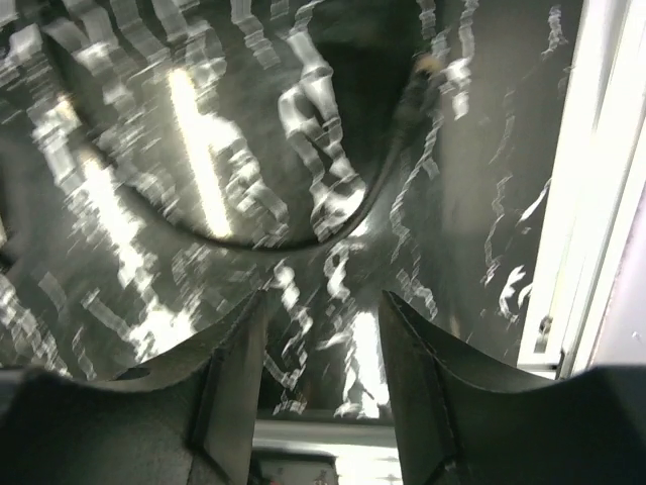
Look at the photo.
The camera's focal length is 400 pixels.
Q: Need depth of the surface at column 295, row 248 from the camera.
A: 9.6 in
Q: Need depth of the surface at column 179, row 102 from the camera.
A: 8.1 in
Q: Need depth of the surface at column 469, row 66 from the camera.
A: 7.1 in
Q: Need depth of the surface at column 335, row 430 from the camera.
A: 13.5 in
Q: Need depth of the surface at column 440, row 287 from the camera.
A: 9.7 in
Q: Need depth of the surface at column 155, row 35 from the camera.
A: 7.5 in
